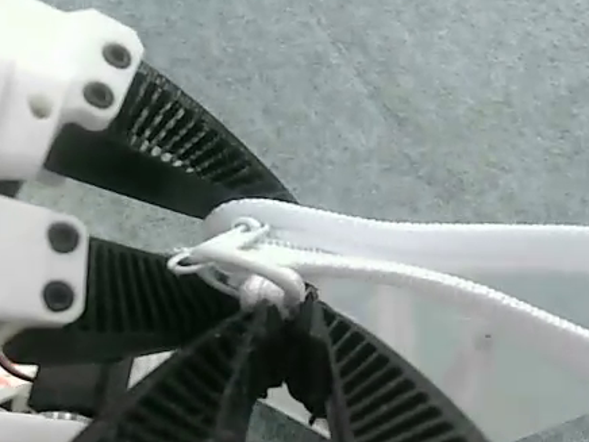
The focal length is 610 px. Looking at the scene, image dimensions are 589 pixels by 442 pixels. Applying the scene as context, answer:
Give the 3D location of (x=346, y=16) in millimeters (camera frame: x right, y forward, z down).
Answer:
(39, 463, -153)

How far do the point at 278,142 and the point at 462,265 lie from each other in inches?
10.74

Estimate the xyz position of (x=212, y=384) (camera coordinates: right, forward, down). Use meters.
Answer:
(-0.014, 0.105, 0.028)

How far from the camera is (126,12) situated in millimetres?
470

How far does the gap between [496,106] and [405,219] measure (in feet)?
0.37

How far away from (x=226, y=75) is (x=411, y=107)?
0.13m

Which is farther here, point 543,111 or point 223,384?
point 543,111

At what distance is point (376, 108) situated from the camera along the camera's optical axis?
41.9 centimetres

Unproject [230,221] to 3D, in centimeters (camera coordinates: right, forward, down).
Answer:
(-1.6, 15.4, 0.0)

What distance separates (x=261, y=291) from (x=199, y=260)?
1.7cm

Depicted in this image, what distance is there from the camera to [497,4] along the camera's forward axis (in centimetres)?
46.6

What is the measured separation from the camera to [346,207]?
1.246 ft

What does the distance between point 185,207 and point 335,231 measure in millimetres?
40

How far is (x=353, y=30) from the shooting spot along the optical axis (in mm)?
455

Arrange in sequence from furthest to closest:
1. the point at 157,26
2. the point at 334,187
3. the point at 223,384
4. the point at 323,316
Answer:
the point at 157,26
the point at 334,187
the point at 323,316
the point at 223,384

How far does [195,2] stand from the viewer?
18.66 inches

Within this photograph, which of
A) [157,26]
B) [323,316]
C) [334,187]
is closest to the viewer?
[323,316]

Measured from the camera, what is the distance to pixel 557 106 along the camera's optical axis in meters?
0.42

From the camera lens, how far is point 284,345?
0.431 ft

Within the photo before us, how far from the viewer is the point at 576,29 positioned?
0.45 meters

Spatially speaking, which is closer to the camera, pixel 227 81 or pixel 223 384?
pixel 223 384

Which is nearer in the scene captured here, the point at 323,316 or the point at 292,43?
the point at 323,316

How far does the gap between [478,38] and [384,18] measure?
72 mm
